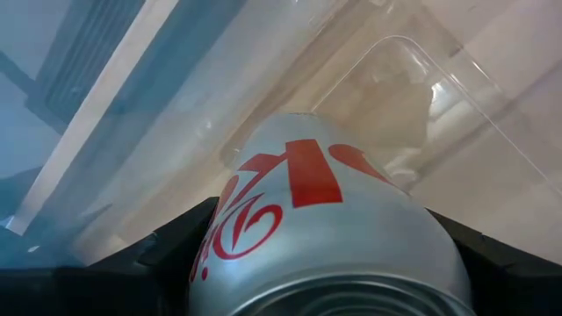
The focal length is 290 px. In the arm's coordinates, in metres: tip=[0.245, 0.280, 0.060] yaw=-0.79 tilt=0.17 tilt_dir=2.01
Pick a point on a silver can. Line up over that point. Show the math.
Silver can: at (325, 229)
Where the gripper would land: (318, 160)
Error right in the image ≈ 0.007 m
Error up in the image ≈ 0.020 m (measured parallel to the ground, though from here the point appears below the landing spot)
Image right, in the arm's axes = (cos(yaw), sin(yaw)) = (cos(-0.79), sin(-0.79)) = (0.704, -0.710)
Image up, in the arm's axes = (-sin(yaw), cos(yaw)) = (0.710, 0.704)
Move = error right × image right + error up × image up = 0.007 × (0.704, -0.710) + 0.020 × (0.710, 0.704) = (0.019, 0.009) m
Target = tip + move = (0.245, 0.280) + (0.019, 0.009) = (0.264, 0.289) m
Distance to move = √(0.019² + 0.009²) = 0.021 m
Lined up before the move (within 0.02 m)? 0.021 ≥ 0.02, so no
